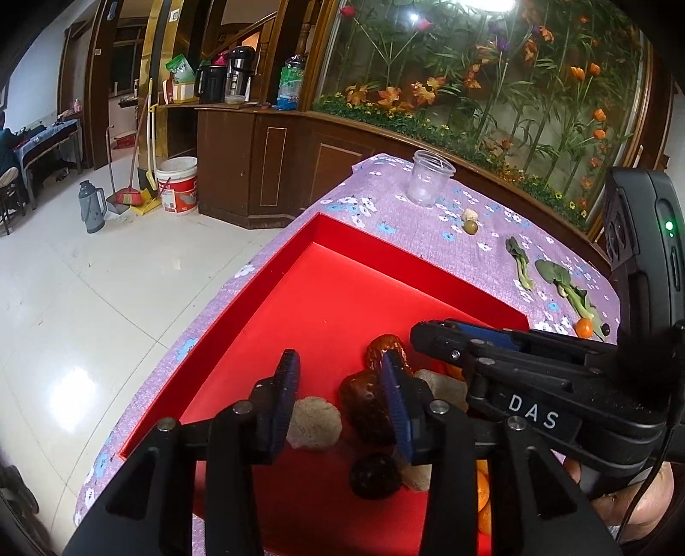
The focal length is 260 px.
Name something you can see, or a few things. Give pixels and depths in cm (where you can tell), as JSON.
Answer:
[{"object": "white bucket", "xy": [178, 184], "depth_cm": 133.4}, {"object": "clear plastic cup", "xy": [429, 183]}, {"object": "water bottle", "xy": [291, 84]}, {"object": "pale tiled floor", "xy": [86, 278]}, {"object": "grey thermos jug", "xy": [91, 205]}, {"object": "dark wooden counter", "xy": [257, 163], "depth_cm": 125.5}]

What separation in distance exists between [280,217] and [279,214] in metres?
0.02

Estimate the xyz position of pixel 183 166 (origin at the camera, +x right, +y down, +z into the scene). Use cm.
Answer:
(-104.3, -81.0, 137.8)

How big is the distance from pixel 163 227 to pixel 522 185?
6.921ft

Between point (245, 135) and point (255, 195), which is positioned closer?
point (245, 135)

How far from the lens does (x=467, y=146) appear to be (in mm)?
1079

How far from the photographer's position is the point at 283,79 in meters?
0.99

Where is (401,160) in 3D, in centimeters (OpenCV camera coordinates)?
(15.1, -32.0, 59.3)

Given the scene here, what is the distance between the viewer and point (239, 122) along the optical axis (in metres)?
1.08

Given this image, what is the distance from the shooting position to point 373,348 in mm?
161

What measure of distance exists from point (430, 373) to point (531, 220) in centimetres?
141.8

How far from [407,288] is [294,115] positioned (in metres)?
1.28

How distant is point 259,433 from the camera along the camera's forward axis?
6.4 cm

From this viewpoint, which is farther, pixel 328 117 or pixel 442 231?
pixel 328 117

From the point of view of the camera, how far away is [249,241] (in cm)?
144.9

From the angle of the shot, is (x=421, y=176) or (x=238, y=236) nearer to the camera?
(x=421, y=176)

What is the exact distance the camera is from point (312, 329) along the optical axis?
0.18 metres

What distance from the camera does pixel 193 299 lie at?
1.09 m
